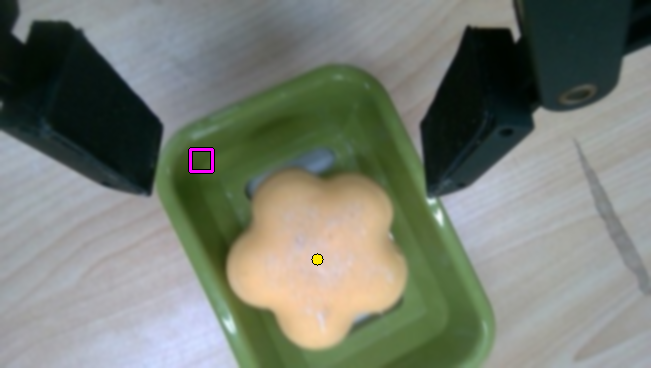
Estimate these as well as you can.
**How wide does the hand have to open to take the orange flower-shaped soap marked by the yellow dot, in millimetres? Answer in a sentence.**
I'd estimate 64 millimeters.

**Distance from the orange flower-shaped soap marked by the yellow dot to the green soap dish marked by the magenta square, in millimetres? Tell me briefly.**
Just about 63 millimeters.

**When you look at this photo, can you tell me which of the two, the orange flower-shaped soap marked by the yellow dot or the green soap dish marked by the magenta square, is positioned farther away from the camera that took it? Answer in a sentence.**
The green soap dish is farther.

